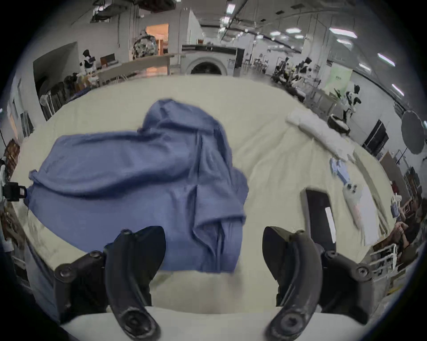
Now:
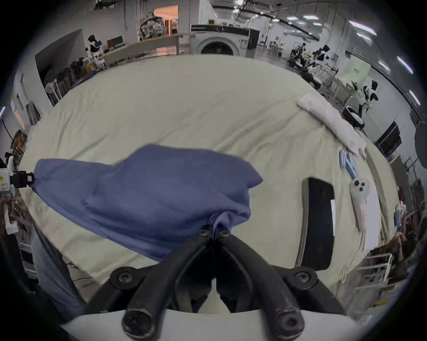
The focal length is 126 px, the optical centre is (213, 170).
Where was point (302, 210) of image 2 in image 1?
[303, 219]
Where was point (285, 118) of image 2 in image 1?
[278, 135]
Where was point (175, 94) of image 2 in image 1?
hidden
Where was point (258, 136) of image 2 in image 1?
[257, 155]
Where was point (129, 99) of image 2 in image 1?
[125, 118]
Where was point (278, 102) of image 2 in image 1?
[269, 120]
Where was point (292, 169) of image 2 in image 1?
[290, 183]
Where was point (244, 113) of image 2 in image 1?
[240, 133]
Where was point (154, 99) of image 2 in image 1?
hidden
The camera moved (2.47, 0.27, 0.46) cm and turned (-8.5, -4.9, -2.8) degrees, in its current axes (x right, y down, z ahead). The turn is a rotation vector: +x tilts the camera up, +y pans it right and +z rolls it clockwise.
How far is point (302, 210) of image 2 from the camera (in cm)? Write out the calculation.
Match in image 1: (303, 219)
Lens distortion: too large to triangulate
Estimated depth ≈ 16.4 cm
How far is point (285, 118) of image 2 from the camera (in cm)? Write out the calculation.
Match in image 1: (278, 135)
Lens distortion: too large to triangulate
Estimated depth ≈ 27.0 cm
